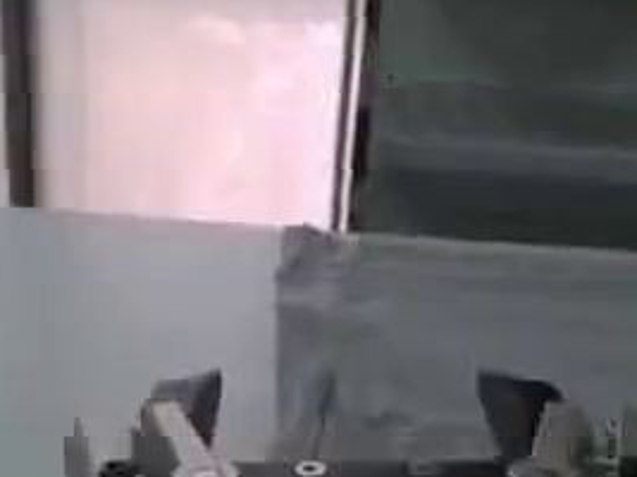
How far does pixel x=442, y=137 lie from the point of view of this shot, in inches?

Somewhere near 42.4 inches.

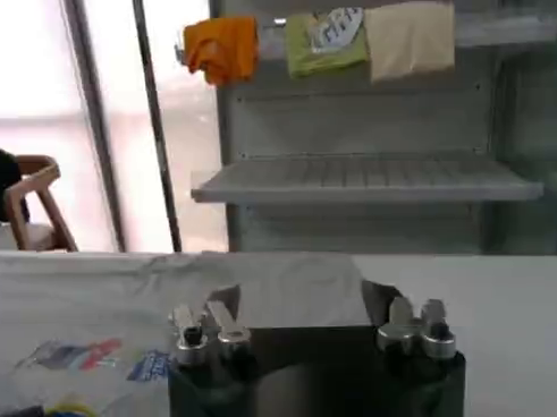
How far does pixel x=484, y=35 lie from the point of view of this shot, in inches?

Somewhere near 31.9 inches.

